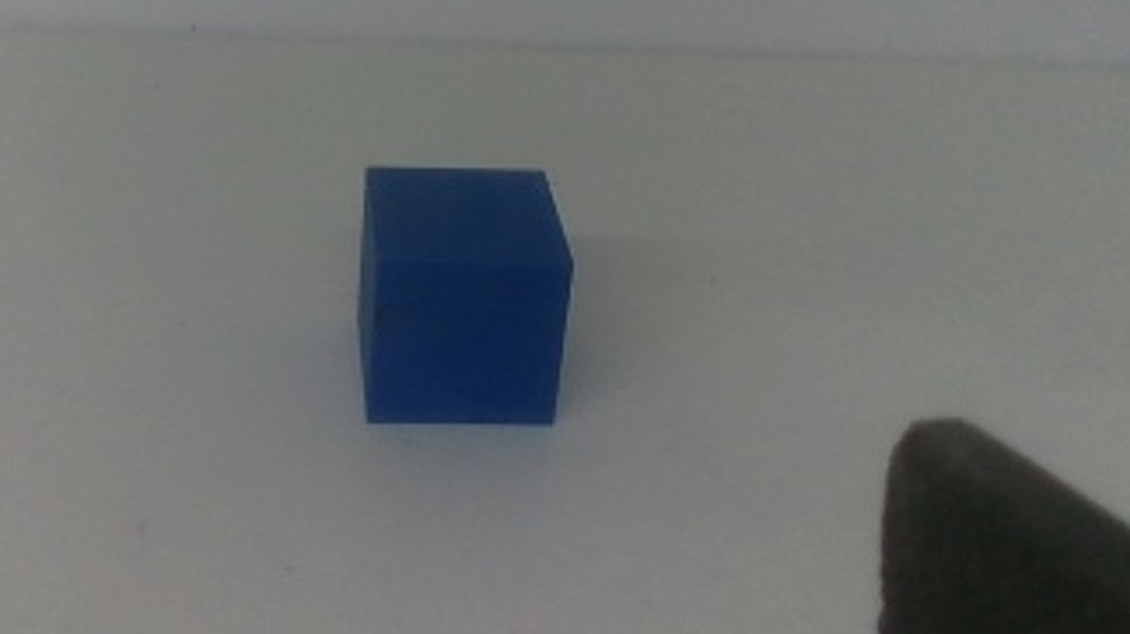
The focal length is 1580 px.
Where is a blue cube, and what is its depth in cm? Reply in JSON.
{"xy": [467, 292], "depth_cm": 39.0}
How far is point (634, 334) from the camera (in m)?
0.456
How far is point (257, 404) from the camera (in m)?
0.418
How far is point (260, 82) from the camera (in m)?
0.599
